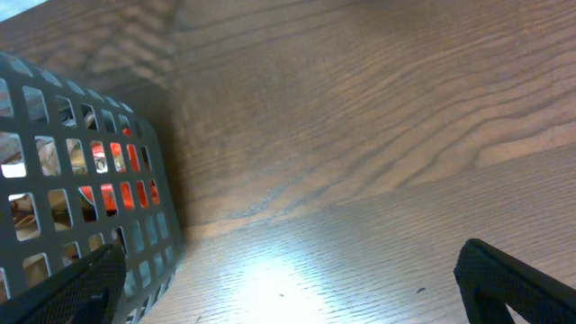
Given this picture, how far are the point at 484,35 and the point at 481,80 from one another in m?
0.045

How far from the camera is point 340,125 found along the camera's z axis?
0.316m

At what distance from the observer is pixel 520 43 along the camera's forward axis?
0.284 metres

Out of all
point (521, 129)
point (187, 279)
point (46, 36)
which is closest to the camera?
point (521, 129)

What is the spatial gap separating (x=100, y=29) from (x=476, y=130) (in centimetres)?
45.6

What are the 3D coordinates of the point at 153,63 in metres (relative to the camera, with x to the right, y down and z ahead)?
(-0.161, -0.119, 0.355)

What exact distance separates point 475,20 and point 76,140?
37.7cm

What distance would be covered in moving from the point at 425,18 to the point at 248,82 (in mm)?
198

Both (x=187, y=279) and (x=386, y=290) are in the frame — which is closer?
(x=386, y=290)

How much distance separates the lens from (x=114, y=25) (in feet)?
1.196

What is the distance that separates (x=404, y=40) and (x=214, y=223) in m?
0.291

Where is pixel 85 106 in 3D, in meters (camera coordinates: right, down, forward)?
(-0.168, -0.045, 0.244)

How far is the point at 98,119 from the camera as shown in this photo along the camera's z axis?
0.801 feet

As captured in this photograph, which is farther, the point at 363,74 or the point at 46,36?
the point at 46,36

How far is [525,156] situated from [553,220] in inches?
2.66

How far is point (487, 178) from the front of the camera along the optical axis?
291mm

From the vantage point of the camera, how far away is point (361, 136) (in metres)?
0.313

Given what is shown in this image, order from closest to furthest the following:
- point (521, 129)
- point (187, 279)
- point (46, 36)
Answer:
point (521, 129), point (187, 279), point (46, 36)

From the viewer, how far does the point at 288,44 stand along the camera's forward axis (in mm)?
325

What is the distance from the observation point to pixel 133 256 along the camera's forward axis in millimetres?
240

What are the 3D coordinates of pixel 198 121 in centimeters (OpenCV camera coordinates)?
(-10.3, -4.6, 34.6)

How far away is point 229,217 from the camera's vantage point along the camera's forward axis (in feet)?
1.116

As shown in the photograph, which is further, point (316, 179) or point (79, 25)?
point (79, 25)
